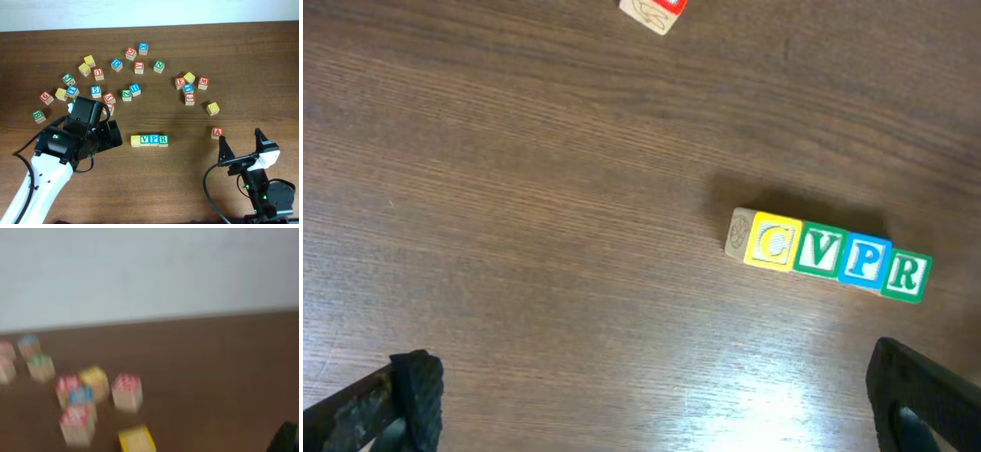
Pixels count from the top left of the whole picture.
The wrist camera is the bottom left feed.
Input: What's the camera depth reading for point (68,411) (cm)?
Output: 33.4 cm
Input: What's the camera depth reading for the white wall near (104,253) (cm)?
Output: 57.5 cm
Input: What's the camera depth reading for point (221,250) (cm)?
Output: 57.0 cm
Input: What's the camera depth reading for point (190,371) (cm)?
Output: 44.7 cm
Input: What's the camera depth reading for point (31,252) (cm)?
Output: 57.4 cm
Input: What's the camera depth reading for point (23,351) (cm)?
Output: 52.9 cm
